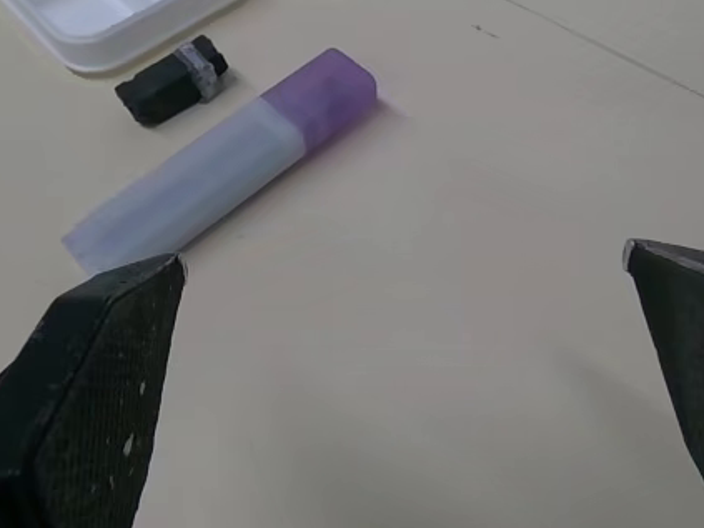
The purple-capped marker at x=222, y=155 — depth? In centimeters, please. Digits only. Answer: 21.7
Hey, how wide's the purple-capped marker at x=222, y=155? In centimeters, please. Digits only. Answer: 2.7
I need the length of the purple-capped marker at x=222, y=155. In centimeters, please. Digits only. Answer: 11.6
